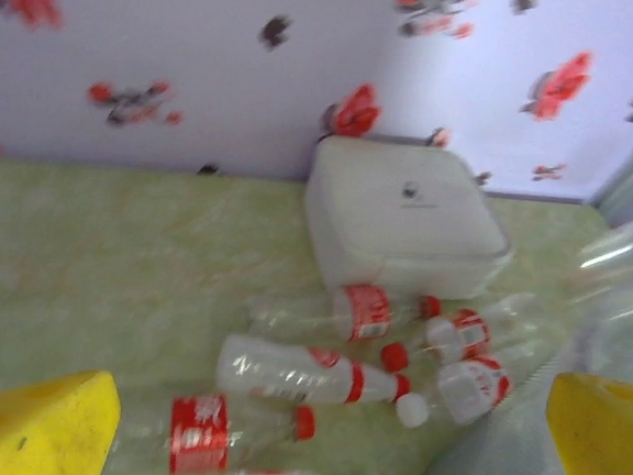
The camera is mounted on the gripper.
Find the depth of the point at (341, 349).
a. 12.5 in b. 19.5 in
b. 19.5 in
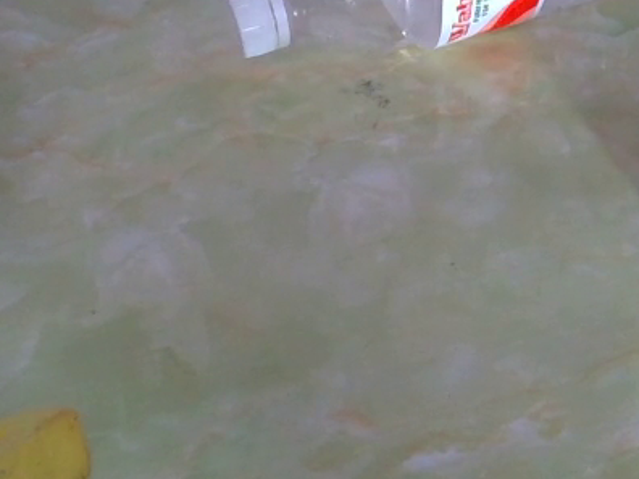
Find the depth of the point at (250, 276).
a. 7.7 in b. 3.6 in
a. 7.7 in
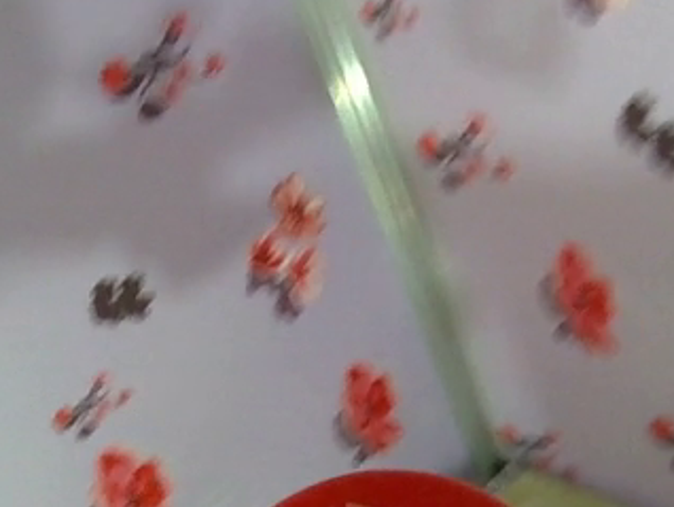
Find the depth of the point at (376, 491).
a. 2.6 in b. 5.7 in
a. 2.6 in
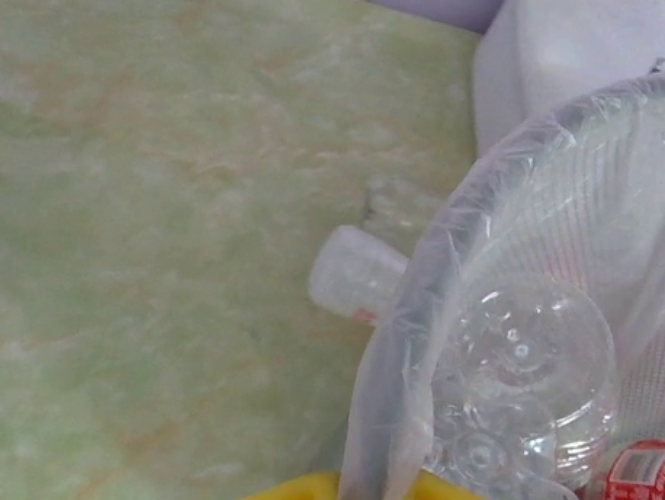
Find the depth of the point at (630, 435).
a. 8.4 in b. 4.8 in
a. 8.4 in
